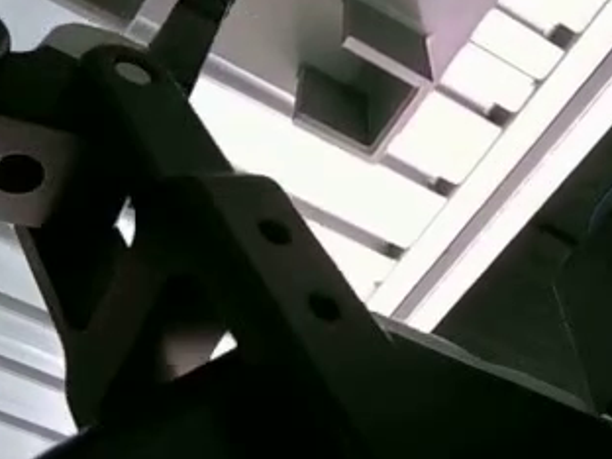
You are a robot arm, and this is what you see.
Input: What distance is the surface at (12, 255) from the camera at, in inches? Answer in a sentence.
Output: Along the camera's viewing axis, the surface at (12, 255) is 14.2 in out.
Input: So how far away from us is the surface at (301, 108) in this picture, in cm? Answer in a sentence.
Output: Measured from the camera, the surface at (301, 108) is 26.4 cm away.
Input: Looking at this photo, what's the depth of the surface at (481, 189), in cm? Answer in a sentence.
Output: The distance from the camera to the surface at (481, 189) is 32.3 cm.
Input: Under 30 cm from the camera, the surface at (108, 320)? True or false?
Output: True
